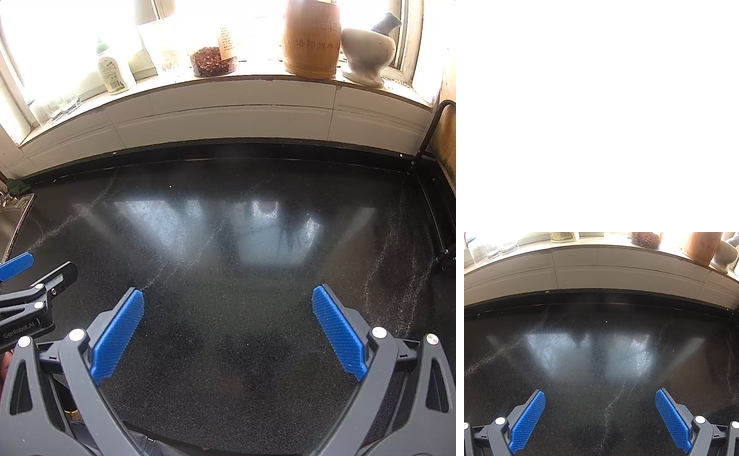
Where along the depth axis is the black speckled countertop at column 598, row 362, counting from the camera in meters?
=> 0.309 m
Checking: how far is the spot at column 556, row 455 from my camera right now in meters?
=> 0.196 m
checking depth order, the spot at column 590, row 416 or the spot at column 525, row 377 nearer the camera?
=> The spot at column 590, row 416
How far back from the lens is the spot at column 719, row 320 in meters?
=> 0.421 m
Estimate the camera's range to the spot at column 559, row 360. Give it in meters.
=> 0.311 m
Estimate the camera's range to the spot at column 516, row 274. Give it in meters.
=> 0.333 m
